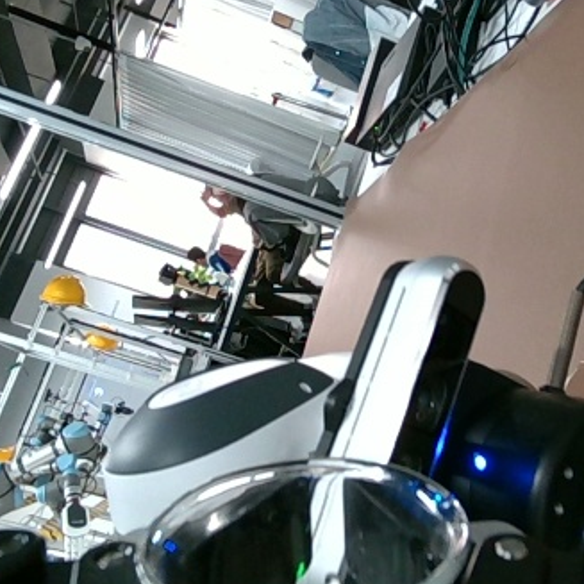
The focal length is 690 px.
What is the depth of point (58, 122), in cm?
128.2
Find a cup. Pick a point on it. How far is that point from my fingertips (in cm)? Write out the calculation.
Where the fingertips would meet: pixel (332, 483), depth ≈ 16.4 cm
Cup: pixel (308, 558), depth ≈ 14.2 cm
Forward = object depth - fingertip depth = 14.2 - 16.4 = -2.2 cm
Right of the fingertips ≈ -0.4 cm
Down from the fingertips ≈ 0.8 cm
Straight-line distance = sqrt(forward^2 + right^2 + down^2) = sqrt((-2.2)^2 + (-0.4)^2 + 0.8^2) = 2.4 cm
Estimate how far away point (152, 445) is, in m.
0.267
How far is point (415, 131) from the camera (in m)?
1.142
